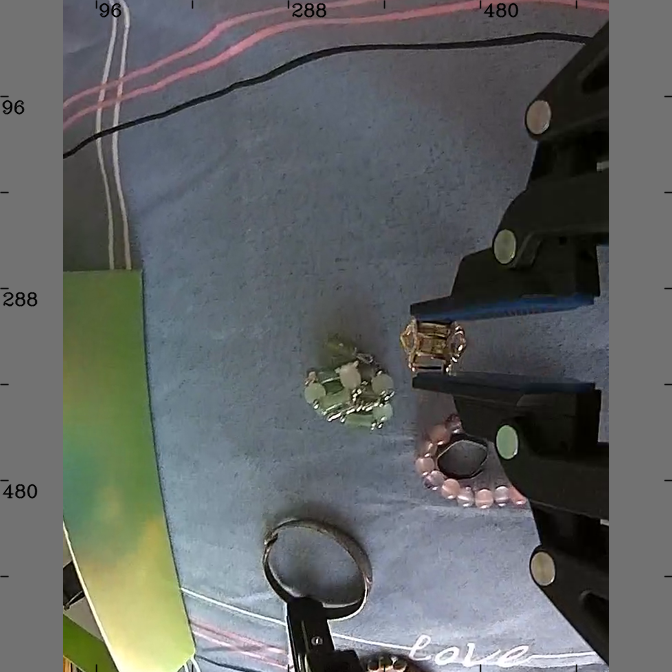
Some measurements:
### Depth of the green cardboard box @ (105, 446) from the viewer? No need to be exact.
approx. 178 mm

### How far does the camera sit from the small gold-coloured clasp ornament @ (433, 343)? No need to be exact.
approx. 130 mm

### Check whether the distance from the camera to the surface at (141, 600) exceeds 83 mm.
yep

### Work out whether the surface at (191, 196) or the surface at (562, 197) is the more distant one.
the surface at (191, 196)

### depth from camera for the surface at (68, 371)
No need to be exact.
approx. 157 mm

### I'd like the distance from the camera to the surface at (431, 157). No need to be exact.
approx. 148 mm

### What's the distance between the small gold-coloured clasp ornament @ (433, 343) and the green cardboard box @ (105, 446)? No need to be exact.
approx. 158 mm

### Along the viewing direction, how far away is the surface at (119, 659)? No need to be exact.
approx. 165 mm

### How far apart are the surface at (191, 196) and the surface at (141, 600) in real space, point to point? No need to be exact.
approx. 226 mm

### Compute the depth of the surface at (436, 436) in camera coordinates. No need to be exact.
approx. 160 mm

